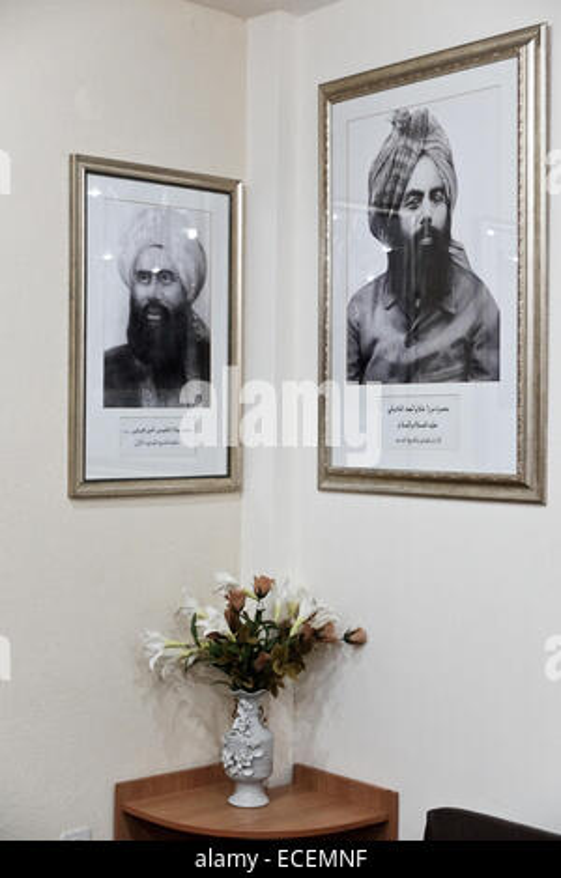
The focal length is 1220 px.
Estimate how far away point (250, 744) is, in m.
2.92
